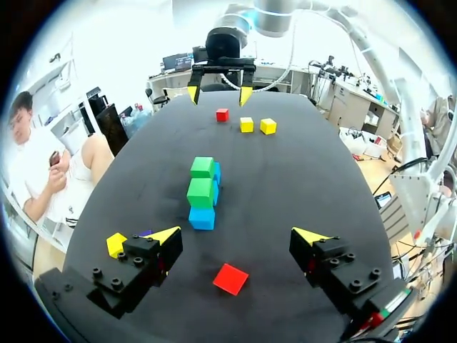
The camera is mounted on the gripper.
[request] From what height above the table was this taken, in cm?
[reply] about 20.9 cm
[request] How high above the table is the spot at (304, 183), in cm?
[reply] about 0.0 cm
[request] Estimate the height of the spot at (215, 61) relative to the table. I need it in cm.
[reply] about 18.9 cm
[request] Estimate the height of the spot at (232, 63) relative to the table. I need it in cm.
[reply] about 18.3 cm
